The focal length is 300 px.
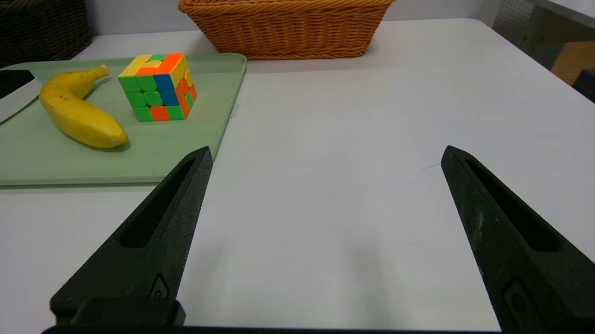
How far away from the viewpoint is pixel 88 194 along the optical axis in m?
0.26

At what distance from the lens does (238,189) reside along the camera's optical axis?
0.26 m

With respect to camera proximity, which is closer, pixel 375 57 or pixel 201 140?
pixel 201 140

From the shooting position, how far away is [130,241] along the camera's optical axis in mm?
76

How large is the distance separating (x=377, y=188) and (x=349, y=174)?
2.7 cm

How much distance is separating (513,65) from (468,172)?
0.41 metres

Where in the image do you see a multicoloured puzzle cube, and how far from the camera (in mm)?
[157,85], 308 mm

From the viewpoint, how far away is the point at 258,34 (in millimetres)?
421

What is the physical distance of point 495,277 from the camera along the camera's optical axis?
8.0cm

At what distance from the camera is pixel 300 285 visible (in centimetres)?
19.0

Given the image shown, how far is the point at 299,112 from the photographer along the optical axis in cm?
34.0

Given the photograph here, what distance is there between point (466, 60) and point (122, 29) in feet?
2.05

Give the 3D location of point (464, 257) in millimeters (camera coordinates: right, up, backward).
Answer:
(109, -59, -198)

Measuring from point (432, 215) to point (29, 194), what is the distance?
0.34 metres

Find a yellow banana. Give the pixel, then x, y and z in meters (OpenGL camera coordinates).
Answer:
[76, 111], at (-0.221, 0.057, -0.295)

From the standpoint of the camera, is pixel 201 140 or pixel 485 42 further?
pixel 485 42

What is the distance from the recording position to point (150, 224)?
0.08 meters

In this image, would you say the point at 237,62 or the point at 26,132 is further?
the point at 237,62

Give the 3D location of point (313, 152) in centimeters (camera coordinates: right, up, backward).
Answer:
(1.3, 1.5, -28.6)
